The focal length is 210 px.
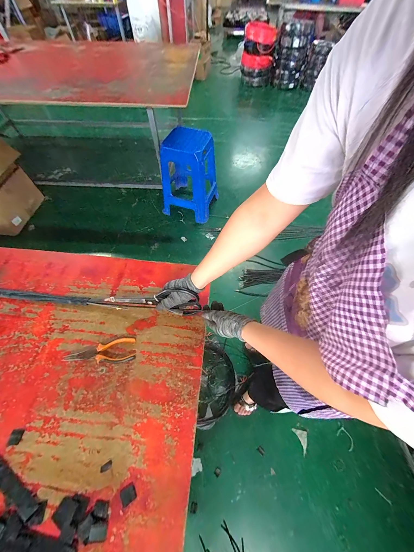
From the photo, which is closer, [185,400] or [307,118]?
[307,118]

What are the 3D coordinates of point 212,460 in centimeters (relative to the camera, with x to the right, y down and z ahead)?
(2.6, 90.1, 101.9)

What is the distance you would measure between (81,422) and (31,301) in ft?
1.152

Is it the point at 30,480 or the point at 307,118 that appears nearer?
the point at 307,118

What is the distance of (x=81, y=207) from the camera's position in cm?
180.6

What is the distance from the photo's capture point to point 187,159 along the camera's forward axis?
154.4cm

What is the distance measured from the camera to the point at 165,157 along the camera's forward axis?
1411 millimetres

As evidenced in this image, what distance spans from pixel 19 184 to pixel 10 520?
1.975 meters

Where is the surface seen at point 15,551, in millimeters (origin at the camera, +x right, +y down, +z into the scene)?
(-311, 447, 339)

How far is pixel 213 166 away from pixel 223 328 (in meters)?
1.599

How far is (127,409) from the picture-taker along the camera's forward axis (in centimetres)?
45.0

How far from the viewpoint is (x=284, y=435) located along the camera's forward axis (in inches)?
41.88

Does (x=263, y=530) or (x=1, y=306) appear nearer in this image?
(x=1, y=306)

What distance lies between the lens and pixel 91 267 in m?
0.634

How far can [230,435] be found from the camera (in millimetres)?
1079

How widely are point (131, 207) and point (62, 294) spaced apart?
1450 millimetres

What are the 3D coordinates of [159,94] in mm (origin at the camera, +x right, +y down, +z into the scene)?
(-296, -1124, 1298)

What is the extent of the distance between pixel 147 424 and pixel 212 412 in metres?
0.751

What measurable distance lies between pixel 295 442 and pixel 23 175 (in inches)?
97.84

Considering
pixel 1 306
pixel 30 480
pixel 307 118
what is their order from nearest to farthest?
pixel 307 118, pixel 30 480, pixel 1 306

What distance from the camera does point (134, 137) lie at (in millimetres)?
2328

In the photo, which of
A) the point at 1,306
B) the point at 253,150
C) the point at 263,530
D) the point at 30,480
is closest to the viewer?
the point at 30,480

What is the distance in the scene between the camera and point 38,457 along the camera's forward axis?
40.7cm
